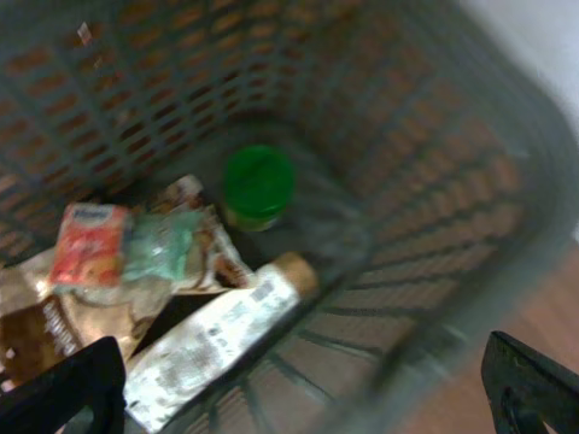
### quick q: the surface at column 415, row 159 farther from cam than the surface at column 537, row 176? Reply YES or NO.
YES

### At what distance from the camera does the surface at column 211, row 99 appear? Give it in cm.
~39.7 cm

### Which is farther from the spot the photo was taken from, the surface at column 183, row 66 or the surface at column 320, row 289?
the surface at column 320, row 289

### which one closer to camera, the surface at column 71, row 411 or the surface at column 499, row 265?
the surface at column 71, row 411

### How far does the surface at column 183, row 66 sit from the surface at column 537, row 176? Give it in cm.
~28.0 cm

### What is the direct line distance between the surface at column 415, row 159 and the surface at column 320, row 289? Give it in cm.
~17.7 cm

